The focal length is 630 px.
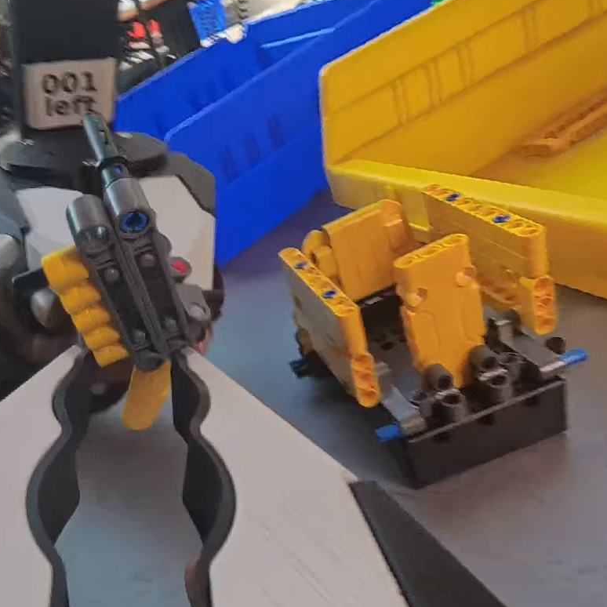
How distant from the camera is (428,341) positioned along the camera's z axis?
241 millimetres

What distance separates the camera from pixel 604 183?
406 millimetres

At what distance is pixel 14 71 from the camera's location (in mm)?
267

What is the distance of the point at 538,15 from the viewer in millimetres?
470

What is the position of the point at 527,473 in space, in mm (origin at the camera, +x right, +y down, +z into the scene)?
(74, 63, 245)

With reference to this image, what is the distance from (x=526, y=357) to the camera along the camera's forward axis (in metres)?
0.249

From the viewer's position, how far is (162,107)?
0.640 meters

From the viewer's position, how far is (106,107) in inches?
11.46

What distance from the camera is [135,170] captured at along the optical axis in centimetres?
26.3

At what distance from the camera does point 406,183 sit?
1.205 feet
